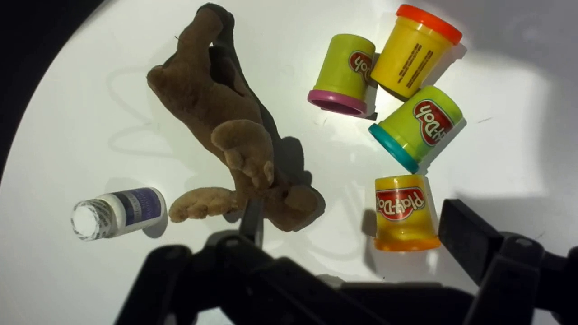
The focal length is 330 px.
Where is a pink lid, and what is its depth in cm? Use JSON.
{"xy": [337, 101], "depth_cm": 25.5}
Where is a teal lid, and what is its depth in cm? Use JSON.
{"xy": [393, 148], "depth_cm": 24.0}
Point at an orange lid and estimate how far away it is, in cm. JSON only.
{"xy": [407, 243], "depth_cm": 24.2}
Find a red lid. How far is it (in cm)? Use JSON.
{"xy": [430, 21], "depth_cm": 22.7}
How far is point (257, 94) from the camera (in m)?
0.334
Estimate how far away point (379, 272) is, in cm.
30.0
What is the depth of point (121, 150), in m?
0.410
